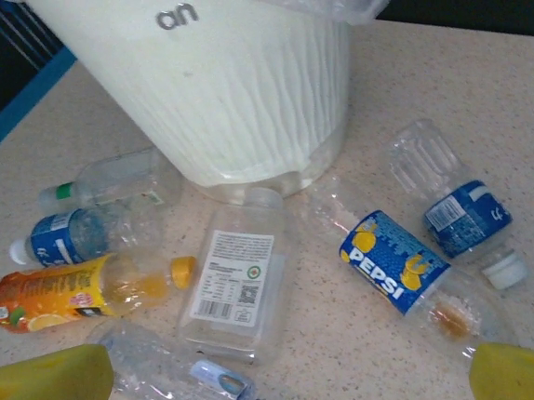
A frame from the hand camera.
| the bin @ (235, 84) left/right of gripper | left |
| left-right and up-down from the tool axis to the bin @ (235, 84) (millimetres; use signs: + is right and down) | -36, -49 |
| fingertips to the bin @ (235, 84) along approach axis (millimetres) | 205 |
